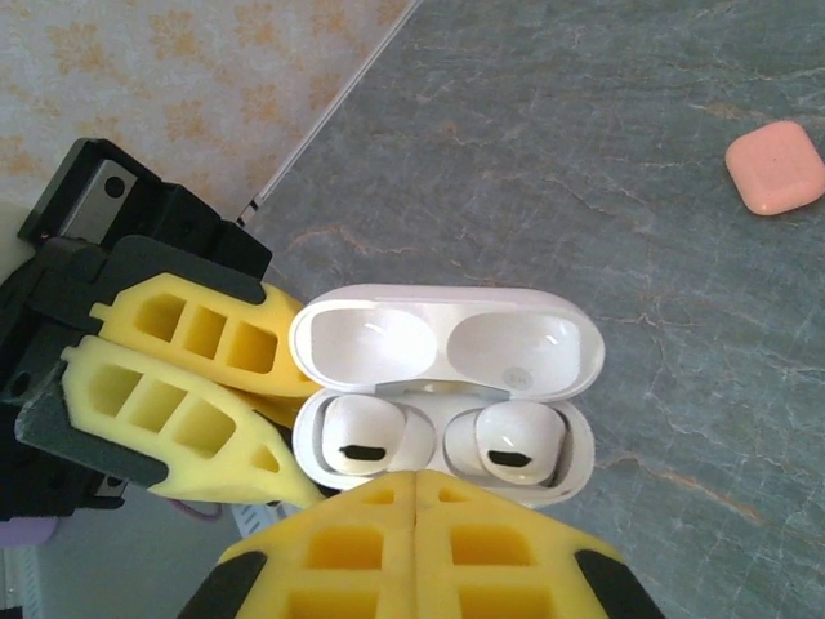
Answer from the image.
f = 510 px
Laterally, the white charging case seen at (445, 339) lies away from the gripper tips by 5 mm to the right.
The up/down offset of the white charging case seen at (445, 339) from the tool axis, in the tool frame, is 25 mm up.
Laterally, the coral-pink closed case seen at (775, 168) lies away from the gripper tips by 224 mm to the right.
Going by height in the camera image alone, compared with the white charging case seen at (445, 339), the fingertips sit lower.
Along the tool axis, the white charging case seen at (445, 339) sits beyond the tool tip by 15 mm.
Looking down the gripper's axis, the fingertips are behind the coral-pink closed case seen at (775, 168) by 251 mm.
